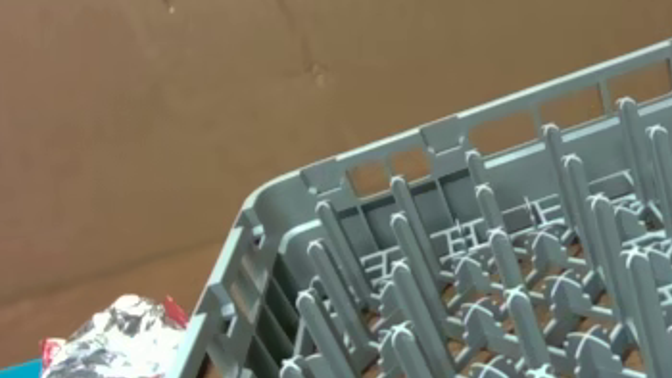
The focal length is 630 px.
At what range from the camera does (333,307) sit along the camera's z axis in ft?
1.43

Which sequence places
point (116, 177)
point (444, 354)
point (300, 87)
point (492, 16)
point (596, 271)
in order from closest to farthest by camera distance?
point (444, 354), point (596, 271), point (492, 16), point (300, 87), point (116, 177)

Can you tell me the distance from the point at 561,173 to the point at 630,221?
58mm

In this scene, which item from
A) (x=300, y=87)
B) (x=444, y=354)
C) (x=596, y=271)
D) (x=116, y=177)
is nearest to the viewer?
(x=444, y=354)

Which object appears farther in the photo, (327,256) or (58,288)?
(58,288)

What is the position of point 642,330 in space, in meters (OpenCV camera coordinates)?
(0.140, 0.065, 0.267)

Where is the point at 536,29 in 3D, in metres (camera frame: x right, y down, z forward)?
(0.183, -0.146, 0.547)

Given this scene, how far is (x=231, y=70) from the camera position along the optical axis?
61.5cm

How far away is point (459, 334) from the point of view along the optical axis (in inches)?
14.45

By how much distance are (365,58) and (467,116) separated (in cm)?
17.8

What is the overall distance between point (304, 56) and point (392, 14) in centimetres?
9.3

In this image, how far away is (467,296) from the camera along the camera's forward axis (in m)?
0.40

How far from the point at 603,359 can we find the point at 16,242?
660 mm

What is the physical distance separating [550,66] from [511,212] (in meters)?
0.19

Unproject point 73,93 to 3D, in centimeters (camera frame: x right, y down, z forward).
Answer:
(-25.2, -9.4, 65.3)

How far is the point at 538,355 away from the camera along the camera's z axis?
0.30 metres

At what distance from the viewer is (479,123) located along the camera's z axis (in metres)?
0.44

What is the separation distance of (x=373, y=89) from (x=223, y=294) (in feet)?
0.97

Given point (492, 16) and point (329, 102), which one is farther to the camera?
point (329, 102)

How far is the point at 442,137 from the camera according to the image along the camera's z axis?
0.45m

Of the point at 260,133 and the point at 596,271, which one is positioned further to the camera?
the point at 260,133

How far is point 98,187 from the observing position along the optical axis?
0.69m

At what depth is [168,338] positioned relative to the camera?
47.7 cm
